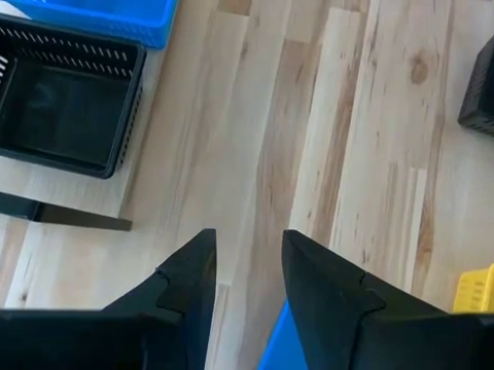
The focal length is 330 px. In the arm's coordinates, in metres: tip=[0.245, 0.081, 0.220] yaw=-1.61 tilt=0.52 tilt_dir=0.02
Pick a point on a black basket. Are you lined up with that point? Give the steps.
Black basket: at (35, 97)
Spot straight below the gripper: (243, 247)
Error right in the picture ≈ -0.213 m
Error up in the picture ≈ 0.152 m
Picture right, in the arm's axes = (cos(yaw), sin(yaw)) = (cos(-1.61), sin(-1.61)) = (-0.039, -0.999)
Picture up, in the arm's axes = (-sin(yaw), cos(yaw)) = (0.999, -0.039)
Move = error right × picture right + error up × picture up = -0.213 × (-0.039, -0.999) + 0.152 × (0.999, -0.039) = (0.160, 0.207) m
New position = tip + move = (0.245, 0.081) + (0.160, 0.207) = (0.405, 0.288) m
Length of the move = √(0.160² + 0.207²) = 0.262 m
Lined up (within 0.02 m)? 0.262 ≥ 0.02, so no
